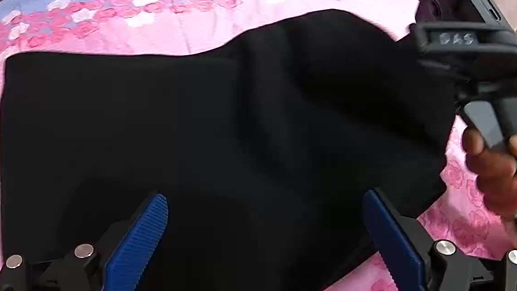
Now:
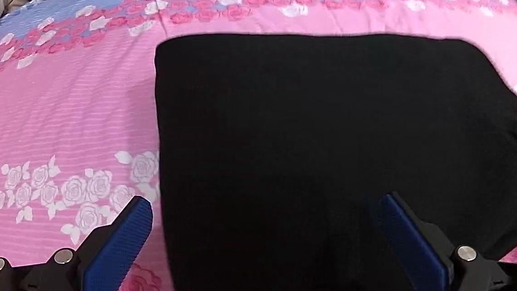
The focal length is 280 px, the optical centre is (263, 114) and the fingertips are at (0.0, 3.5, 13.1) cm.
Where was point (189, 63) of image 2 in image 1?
[24, 85]
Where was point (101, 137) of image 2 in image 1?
out of view
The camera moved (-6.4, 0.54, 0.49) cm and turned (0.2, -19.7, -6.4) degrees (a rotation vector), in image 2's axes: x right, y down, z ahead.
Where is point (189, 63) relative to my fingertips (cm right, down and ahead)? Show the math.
Match in image 1: (24, 85)
Lens distortion: too large to triangulate
Estimated depth ≈ 18.0 cm
Right of the camera ≈ -4.9 cm
Down from the camera ≈ -3.4 cm
From the fingertips = (right, down, depth) − fingertips = (-4.9, -3.4, 18.0) − (0.0, 3.5, 13.1) = (-4.9, -6.9, 4.9) cm
Between the fingers? no
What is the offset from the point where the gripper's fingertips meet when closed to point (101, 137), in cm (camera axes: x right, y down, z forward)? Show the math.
Match in image 1: out of view, so can't triangulate
Estimated depth ≈ 20.7 cm
Right of the camera ≈ -13.7 cm
Down from the camera ≈ 2.0 cm
From the fingertips = (right, down, depth) − fingertips = (-13.7, 2.0, 20.7) − (0.0, 3.5, 13.1) = (-13.7, -1.5, 7.6) cm
Between the fingers? no
